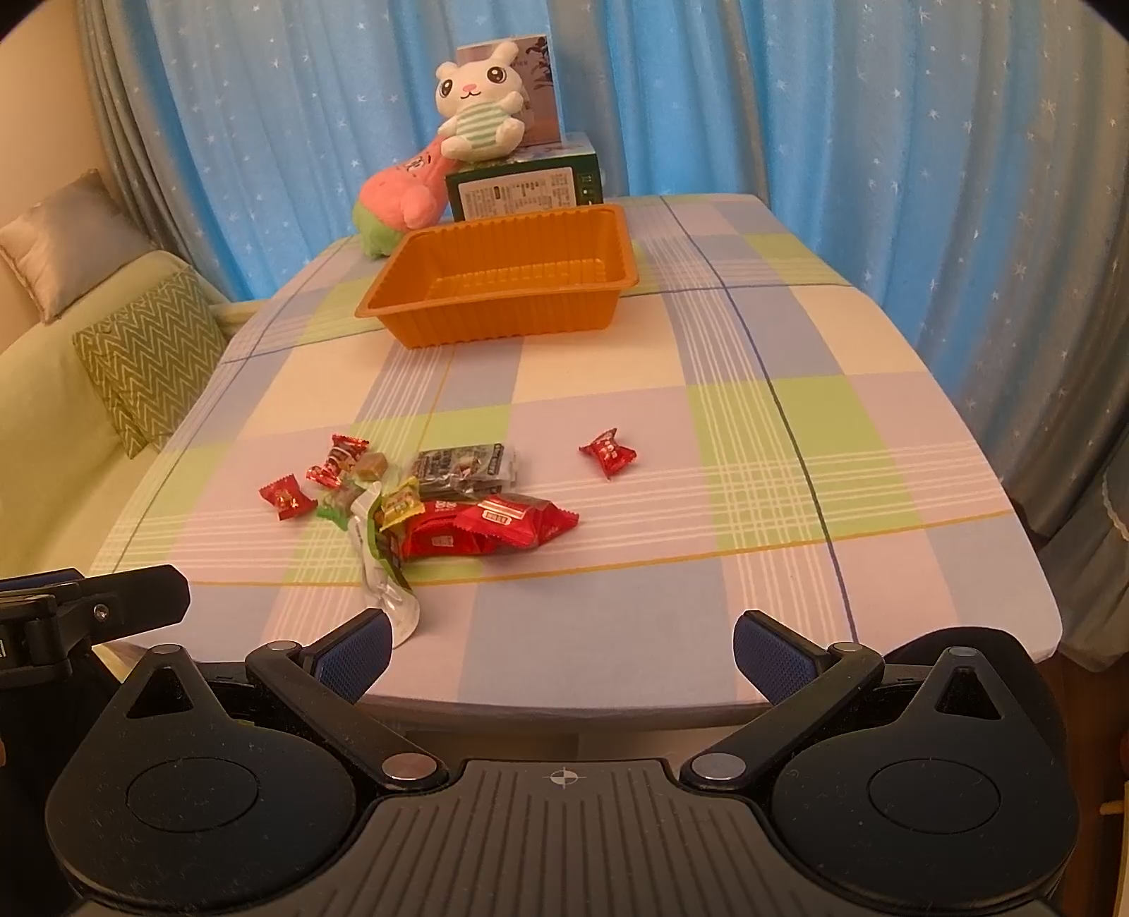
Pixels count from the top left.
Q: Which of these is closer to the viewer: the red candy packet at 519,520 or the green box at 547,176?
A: red candy packet
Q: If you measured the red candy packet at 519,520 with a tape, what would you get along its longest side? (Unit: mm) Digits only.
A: 64
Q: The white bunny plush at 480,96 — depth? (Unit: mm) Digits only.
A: 561
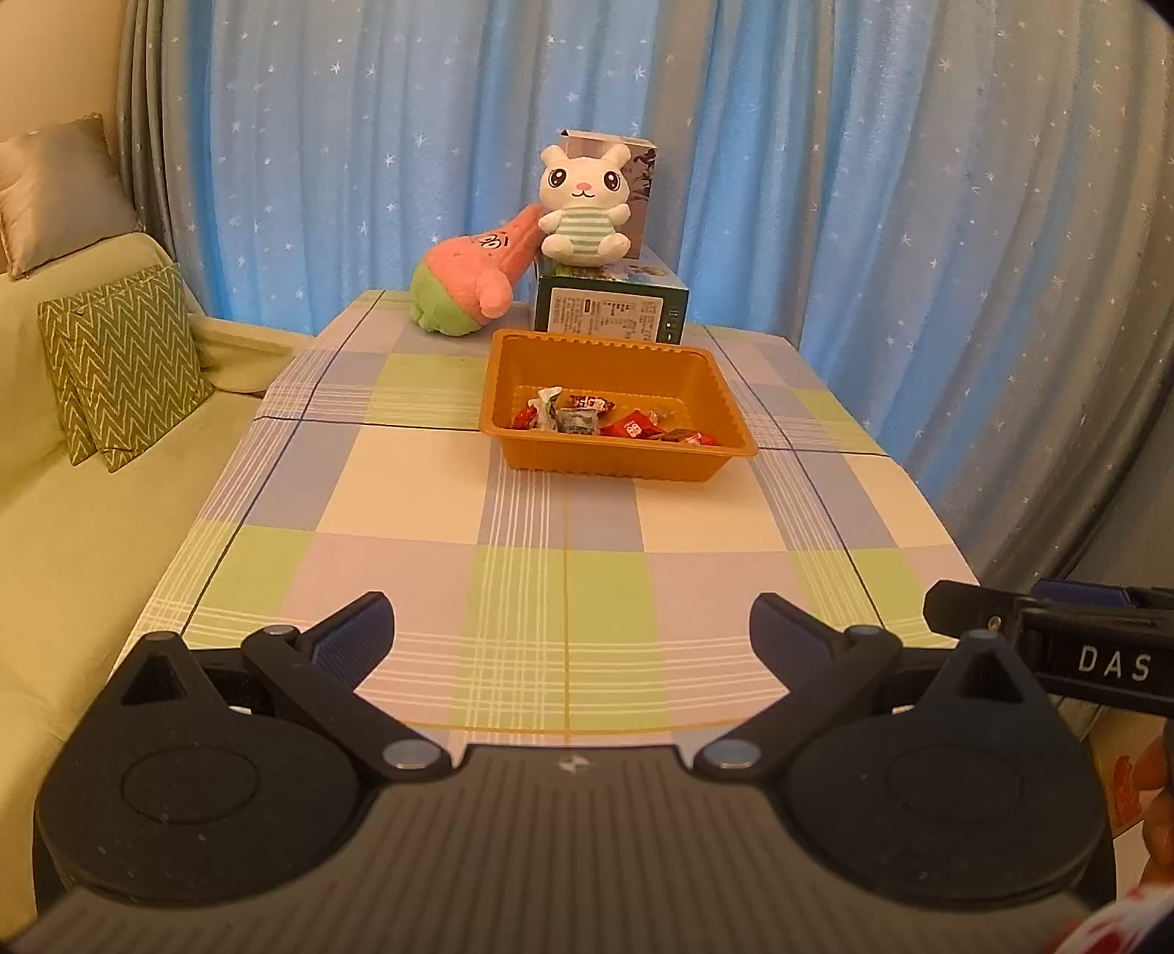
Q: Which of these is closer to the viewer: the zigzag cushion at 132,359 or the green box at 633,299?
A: green box
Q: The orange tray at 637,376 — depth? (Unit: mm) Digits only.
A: 684
